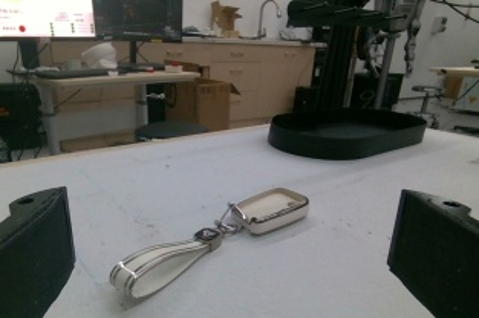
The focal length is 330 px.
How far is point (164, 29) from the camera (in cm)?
194.7
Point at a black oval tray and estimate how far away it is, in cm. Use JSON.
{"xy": [360, 126], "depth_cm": 61.9}
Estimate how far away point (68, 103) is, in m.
1.97
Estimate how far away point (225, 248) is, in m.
0.24
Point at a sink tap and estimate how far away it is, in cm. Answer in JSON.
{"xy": [260, 34], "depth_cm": 321.0}
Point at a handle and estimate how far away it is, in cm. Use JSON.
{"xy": [150, 268], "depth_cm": 18.5}
